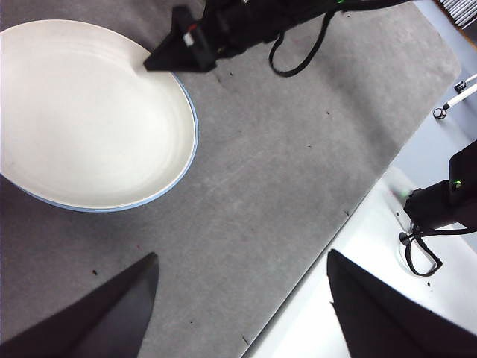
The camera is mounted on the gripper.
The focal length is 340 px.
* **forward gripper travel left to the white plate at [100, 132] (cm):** 21
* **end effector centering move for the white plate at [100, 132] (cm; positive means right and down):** (-14, +0)
